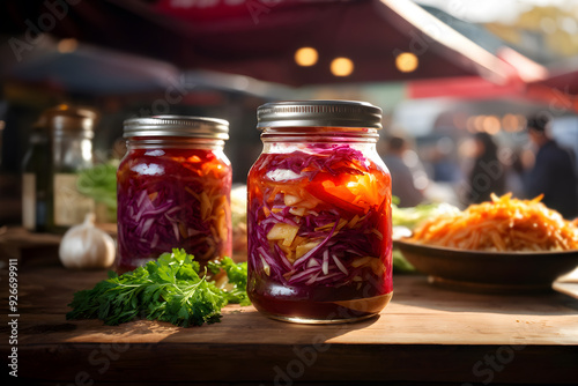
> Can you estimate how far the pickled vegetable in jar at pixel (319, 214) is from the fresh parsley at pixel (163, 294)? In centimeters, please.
11.4
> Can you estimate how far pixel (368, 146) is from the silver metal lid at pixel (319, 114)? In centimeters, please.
4.5
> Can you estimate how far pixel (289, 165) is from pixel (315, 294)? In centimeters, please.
7.8
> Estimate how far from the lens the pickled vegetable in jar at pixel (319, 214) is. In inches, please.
17.0
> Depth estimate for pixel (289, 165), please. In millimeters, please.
446
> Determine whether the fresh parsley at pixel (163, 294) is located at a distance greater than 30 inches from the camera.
Nope.
